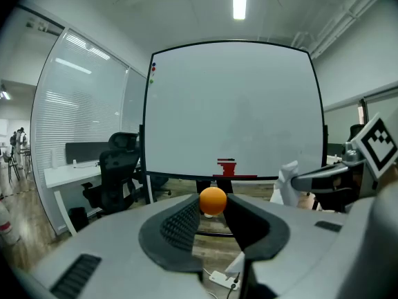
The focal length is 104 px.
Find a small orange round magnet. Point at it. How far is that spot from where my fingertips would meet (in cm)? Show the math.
Where the fingertips would meet: pixel (219, 191), depth ≈ 11.0 cm
Small orange round magnet: pixel (213, 201), depth ≈ 9.1 cm
Ahead = object depth - fingertip depth = 9.1 - 11.0 = -1.9 cm
Right of the fingertips ≈ -0.6 cm
Down from the fingertips ≈ 0.1 cm
Total distance = √(ahead² + right² + down²) = √((-1.9)² + (-0.6)² + 0.1²) = 2.0 cm
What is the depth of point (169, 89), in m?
0.589
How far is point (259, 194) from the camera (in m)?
1.845
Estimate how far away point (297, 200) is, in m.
0.157
